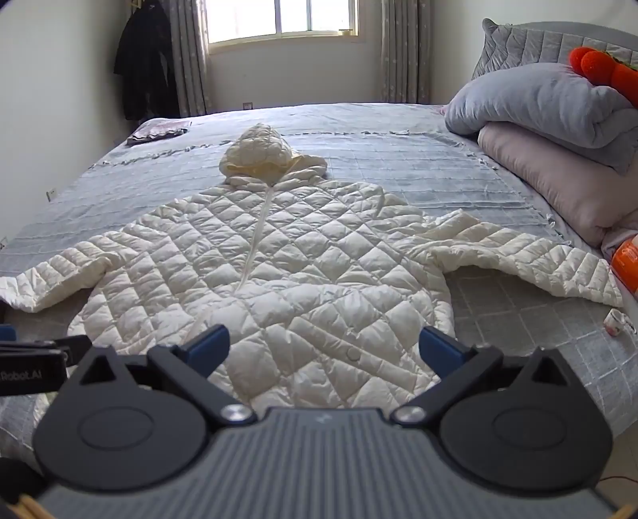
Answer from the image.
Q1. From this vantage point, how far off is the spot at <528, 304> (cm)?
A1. It's 33.6 centimeters away.

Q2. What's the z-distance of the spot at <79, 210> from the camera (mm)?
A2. I'd say 609 millimeters.

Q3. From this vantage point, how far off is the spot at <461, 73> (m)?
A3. Depth: 1.742 meters.

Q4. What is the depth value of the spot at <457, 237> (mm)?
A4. Depth: 426 millimeters.

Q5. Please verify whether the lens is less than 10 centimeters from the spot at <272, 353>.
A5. Nope

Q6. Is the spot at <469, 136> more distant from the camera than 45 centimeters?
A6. Yep

